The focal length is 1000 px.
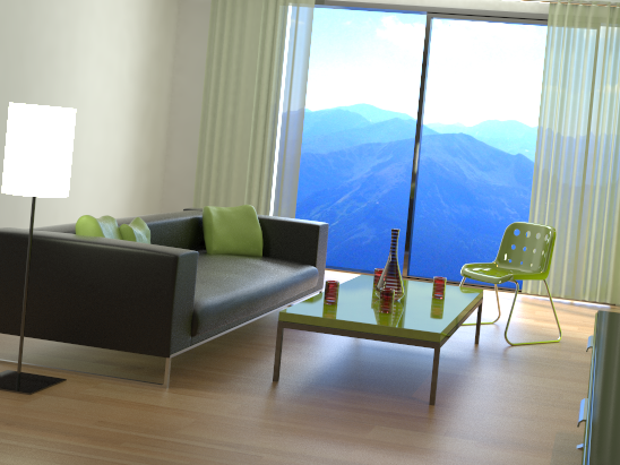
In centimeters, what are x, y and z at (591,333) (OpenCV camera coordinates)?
(201, 72, 711)

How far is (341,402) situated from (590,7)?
16.6ft

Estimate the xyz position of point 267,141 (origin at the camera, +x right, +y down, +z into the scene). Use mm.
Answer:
(-388, -835, 9259)

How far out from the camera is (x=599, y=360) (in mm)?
3242

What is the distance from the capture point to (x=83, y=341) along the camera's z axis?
484cm

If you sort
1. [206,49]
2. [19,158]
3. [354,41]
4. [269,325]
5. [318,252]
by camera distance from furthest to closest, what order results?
[354,41] > [206,49] > [318,252] > [269,325] > [19,158]

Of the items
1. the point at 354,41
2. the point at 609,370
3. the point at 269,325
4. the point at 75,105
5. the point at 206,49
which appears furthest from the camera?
the point at 354,41

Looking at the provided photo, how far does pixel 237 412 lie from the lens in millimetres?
4442

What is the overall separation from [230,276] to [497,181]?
9691 mm

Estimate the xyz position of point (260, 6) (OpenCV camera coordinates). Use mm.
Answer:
(-454, -2086, 9193)

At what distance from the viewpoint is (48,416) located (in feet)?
13.7

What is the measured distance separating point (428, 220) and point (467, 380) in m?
9.95

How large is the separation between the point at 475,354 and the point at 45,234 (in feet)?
8.62

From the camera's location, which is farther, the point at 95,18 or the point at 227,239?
the point at 95,18

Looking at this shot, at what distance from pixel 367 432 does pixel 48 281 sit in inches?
66.7

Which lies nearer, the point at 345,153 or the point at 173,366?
the point at 173,366

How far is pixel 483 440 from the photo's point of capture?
429 centimetres

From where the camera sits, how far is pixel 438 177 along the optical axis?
15133 millimetres

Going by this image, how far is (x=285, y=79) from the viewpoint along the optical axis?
9.19 meters

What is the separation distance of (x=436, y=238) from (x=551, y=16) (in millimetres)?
7004

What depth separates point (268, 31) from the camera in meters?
9.19

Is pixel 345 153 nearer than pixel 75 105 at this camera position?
No

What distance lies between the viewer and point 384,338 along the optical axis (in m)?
4.85
